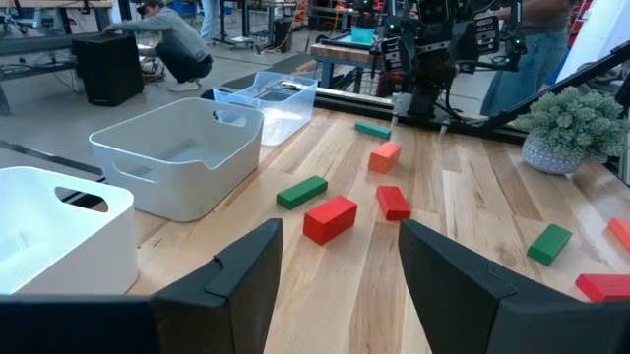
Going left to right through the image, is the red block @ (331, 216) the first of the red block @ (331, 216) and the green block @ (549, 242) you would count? Yes
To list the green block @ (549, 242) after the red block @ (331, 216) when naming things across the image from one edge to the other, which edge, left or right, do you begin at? Left
